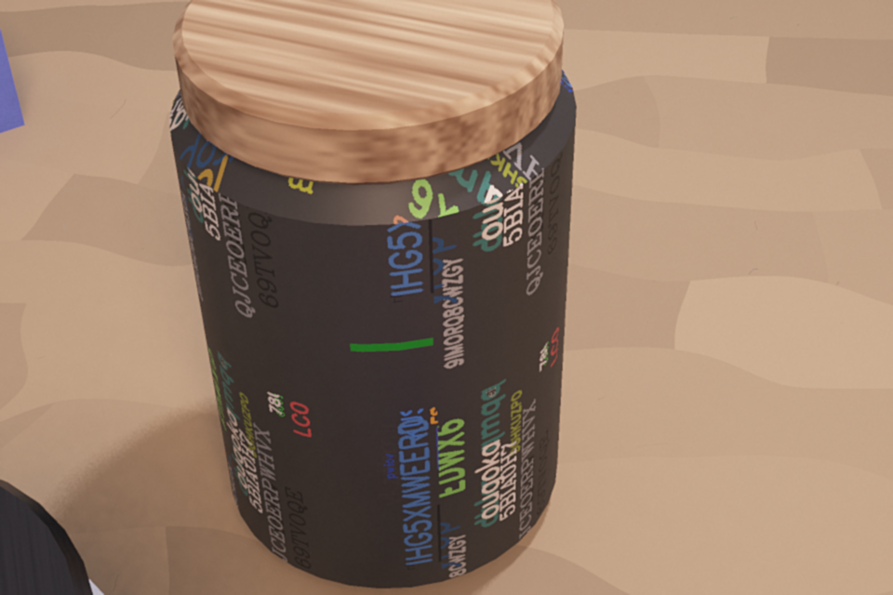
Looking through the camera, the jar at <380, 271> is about 0.249 meters away.
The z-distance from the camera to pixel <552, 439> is 0.314 meters.
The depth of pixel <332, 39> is 0.253 meters.
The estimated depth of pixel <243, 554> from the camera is 0.324 meters.
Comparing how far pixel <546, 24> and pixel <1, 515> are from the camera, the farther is pixel <546, 24>.
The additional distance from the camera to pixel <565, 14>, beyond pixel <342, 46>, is 0.274 meters.
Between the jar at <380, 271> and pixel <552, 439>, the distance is 0.083 meters.
